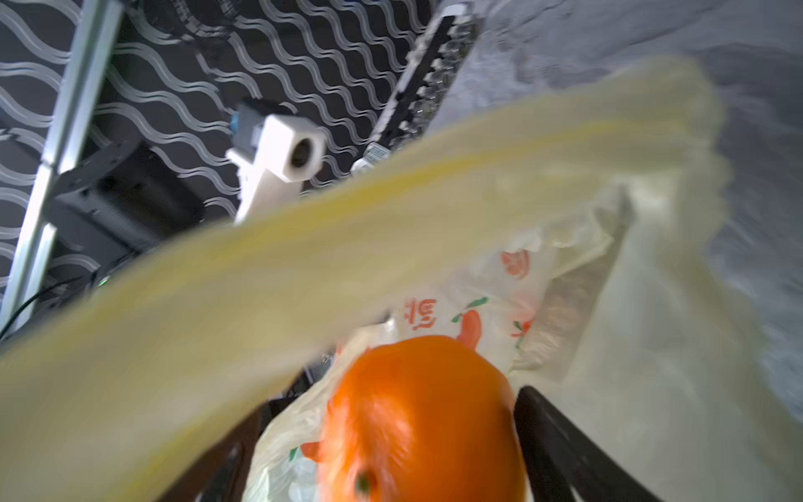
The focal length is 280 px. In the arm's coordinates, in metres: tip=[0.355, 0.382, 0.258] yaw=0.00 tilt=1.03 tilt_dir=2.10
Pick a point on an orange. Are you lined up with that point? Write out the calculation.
Orange: at (419, 440)
Spot straight below the gripper: (391, 405)
Offset right in the image ≈ 0.015 m
Offset up in the image ≈ -0.006 m
Image right, in the arm's axes = (cos(yaw), sin(yaw)) = (cos(0.00), sin(0.00)) = (1.000, 0.000)
Image up, in the arm's axes = (-sin(yaw), cos(yaw)) = (0.000, 1.000)
Move = offset right · image right + offset up · image up = 0.015 · (1.000, 0.000) + (-0.006) · (0.000, 1.000) = (0.015, -0.006) m
Target = tip + move = (0.355, 0.382) + (0.015, -0.006) = (0.370, 0.376) m
Distance to move = √(0.015² + (-0.006)²) = 0.016 m
Lined up (within 0.02 m)? 0.016 < 0.02, so yes
